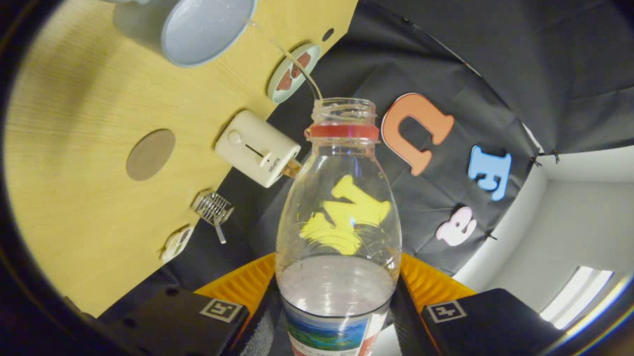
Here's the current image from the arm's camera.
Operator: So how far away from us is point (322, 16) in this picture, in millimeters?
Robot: Close to 423 millimeters.
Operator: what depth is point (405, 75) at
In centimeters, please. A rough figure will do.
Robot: I'd say 80 centimeters.
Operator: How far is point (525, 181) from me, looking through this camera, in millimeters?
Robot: 1027 millimeters.
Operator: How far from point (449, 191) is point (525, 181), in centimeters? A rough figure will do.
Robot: The distance is about 70 centimeters.
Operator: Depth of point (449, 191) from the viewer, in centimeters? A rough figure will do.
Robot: It's about 97 centimeters away.
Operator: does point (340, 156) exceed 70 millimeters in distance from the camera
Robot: yes
